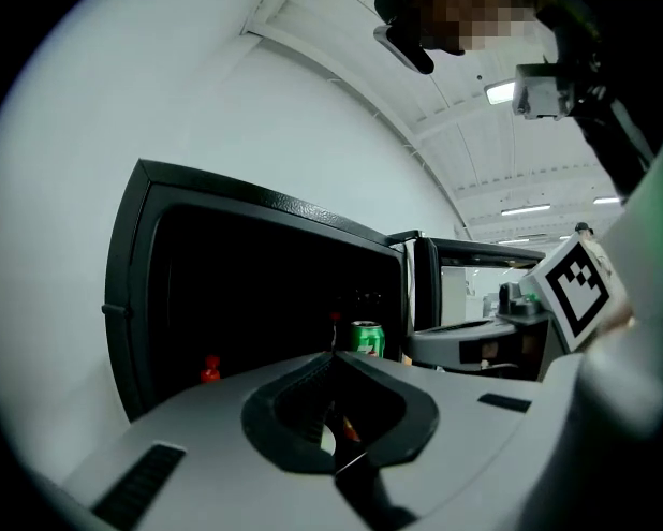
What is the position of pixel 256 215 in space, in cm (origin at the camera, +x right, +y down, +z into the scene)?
(-6.3, -4.3, 12.7)

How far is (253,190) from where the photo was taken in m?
0.127

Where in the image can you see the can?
[367, 339]

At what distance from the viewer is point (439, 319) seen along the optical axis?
0.236 metres

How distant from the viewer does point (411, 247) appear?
0.310m

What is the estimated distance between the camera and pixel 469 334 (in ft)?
0.338

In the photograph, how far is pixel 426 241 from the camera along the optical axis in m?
0.254

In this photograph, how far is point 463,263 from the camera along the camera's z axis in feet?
0.883

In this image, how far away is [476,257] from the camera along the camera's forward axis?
10.37 inches

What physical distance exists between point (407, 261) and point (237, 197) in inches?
11.60

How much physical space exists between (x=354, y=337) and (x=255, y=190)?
24.5 centimetres

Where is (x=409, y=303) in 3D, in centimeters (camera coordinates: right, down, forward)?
(15.0, 7.2, 29.2)

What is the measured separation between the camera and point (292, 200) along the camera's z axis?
0.494 feet

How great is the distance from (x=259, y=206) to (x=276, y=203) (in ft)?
0.057
